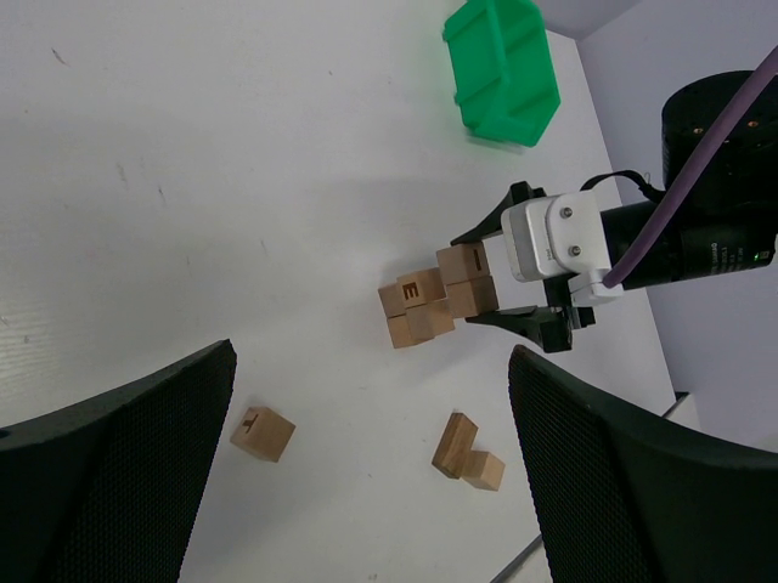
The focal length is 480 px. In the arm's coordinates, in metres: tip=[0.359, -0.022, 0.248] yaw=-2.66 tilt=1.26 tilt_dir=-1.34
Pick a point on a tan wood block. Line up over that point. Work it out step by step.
Tan wood block: at (463, 261)
Where the gripper would land: (170, 393)
Error right in the image ≈ 0.182 m
Error up in the image ≈ 0.110 m
Image right, in the arm's axes = (cos(yaw), sin(yaw)) = (cos(-2.66), sin(-2.66)) = (-0.886, -0.463)
Image up, in the arm's axes = (-sin(yaw), cos(yaw)) = (0.463, -0.886)
Move = error right × image right + error up × image up = 0.182 × (-0.886, -0.463) + 0.110 × (0.463, -0.886) = (-0.110, -0.182) m
Goal = tip + move = (0.359, -0.022) + (-0.110, -0.182) = (0.249, -0.204) m
Distance to move = √((-0.110)² + (-0.182)²) = 0.213 m
Lined up before the move (within 0.02 m)? 0.213 ≥ 0.02, so no
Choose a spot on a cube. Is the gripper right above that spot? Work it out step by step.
Cube: at (419, 286)
Where the gripper would land: (170, 393)
Error right in the image ≈ 0.182 m
Error up in the image ≈ 0.102 m
Image right, in the arm's axes = (cos(yaw), sin(yaw)) = (cos(-2.66), sin(-2.66)) = (-0.886, -0.463)
Image up, in the arm's axes = (-sin(yaw), cos(yaw)) = (0.463, -0.886)
Move = error right × image right + error up × image up = 0.182 × (-0.886, -0.463) + 0.102 × (0.463, -0.886) = (-0.114, -0.175) m
Goal = tip + move = (0.359, -0.022) + (-0.114, -0.175) = (0.245, -0.197) m
Distance to move = √((-0.114)² + (-0.175)²) = 0.209 m
Lined up (within 0.02 m)? 0.209 ≥ 0.02, so no
